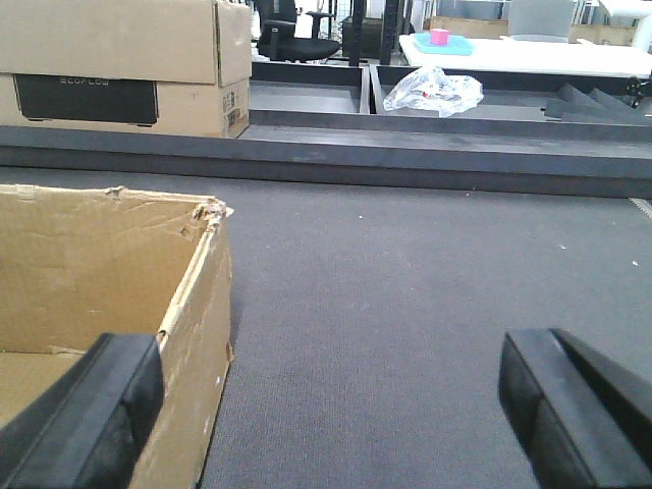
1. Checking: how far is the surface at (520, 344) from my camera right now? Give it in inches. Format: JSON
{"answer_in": 3.9}
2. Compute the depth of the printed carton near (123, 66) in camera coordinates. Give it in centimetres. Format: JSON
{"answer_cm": 82.2}
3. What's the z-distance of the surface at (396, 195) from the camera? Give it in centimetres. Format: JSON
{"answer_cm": 88.7}
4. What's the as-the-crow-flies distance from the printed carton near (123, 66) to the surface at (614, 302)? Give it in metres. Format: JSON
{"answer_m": 0.795}
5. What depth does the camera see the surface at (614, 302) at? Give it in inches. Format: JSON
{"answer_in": 25.0}
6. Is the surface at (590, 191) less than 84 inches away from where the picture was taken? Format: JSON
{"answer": true}
